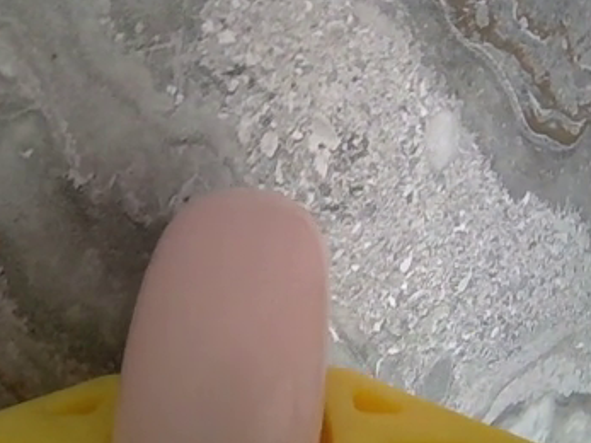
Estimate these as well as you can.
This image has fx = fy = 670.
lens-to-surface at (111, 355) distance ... 0.095 meters.
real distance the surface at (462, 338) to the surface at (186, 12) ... 0.102 meters.
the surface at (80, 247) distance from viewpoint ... 0.089 meters.
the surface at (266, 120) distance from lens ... 0.108 meters.
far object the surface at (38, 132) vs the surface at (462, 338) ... The surface at (462, 338).
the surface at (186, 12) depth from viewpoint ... 0.094 meters.
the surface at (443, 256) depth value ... 0.149 meters.
